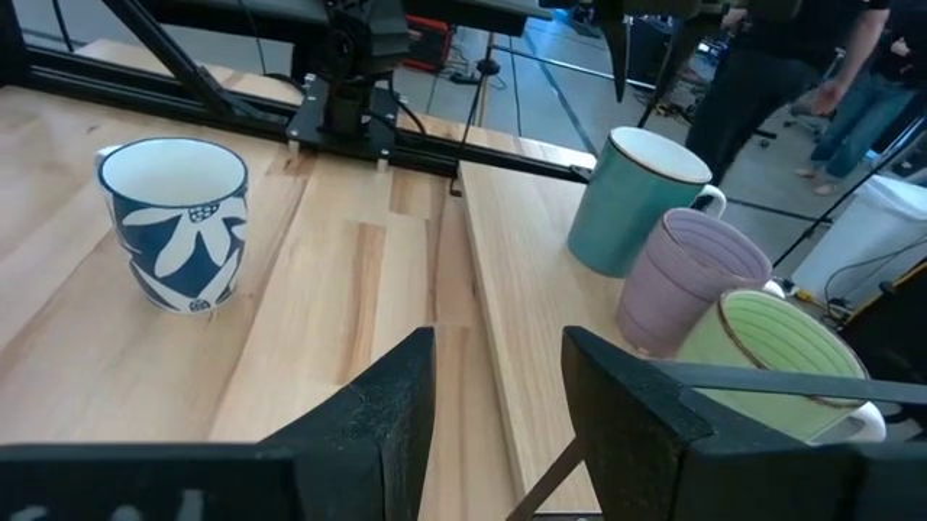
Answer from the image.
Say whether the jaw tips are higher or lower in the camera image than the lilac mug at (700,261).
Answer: The jaw tips are lower in the camera image.
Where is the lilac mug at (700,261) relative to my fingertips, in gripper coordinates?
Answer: In the end effector's own frame, reaching the lilac mug at (700,261) takes a move of 0.152 m to the right, 0.055 m down and 0.203 m forward.
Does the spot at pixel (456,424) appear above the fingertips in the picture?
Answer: No.
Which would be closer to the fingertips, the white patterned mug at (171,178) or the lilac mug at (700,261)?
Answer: That's the lilac mug.
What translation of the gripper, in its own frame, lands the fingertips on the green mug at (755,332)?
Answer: Move the gripper 0.173 m to the right, 0.087 m down and 0.162 m forward.
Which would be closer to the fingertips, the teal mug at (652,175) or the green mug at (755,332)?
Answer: That's the green mug.
